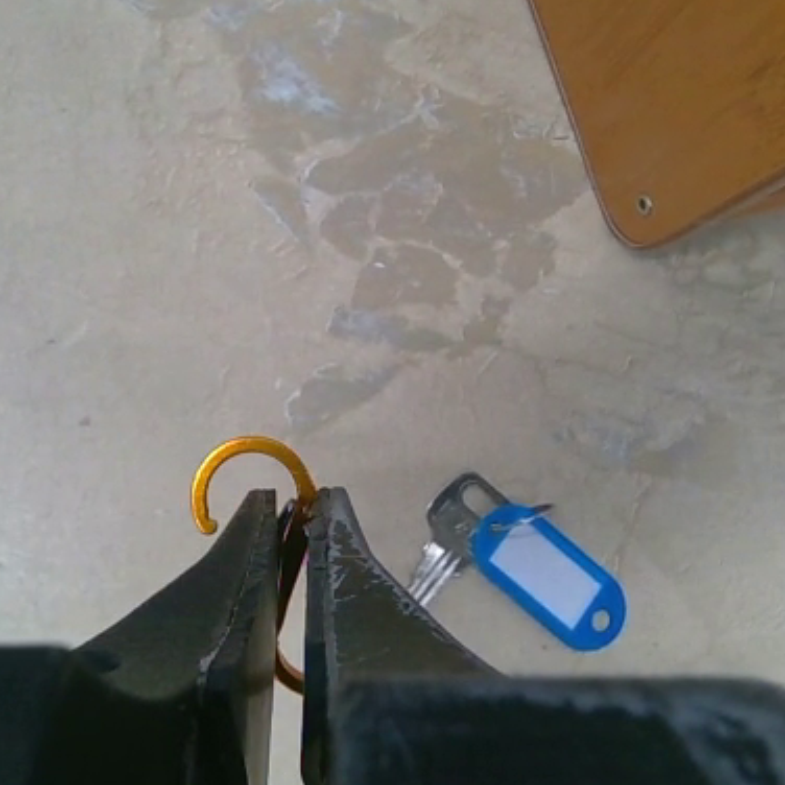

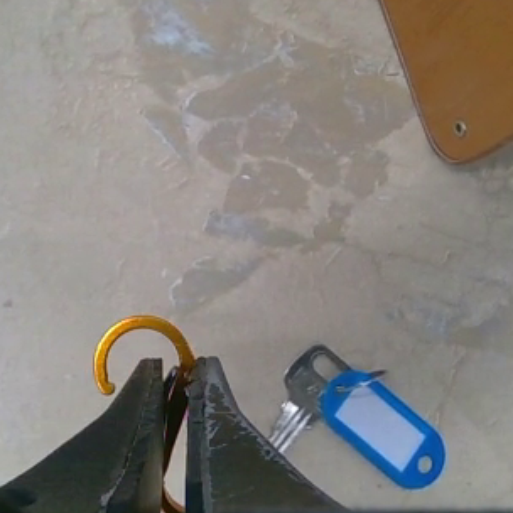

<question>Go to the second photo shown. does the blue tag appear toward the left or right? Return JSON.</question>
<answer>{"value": "right"}</answer>
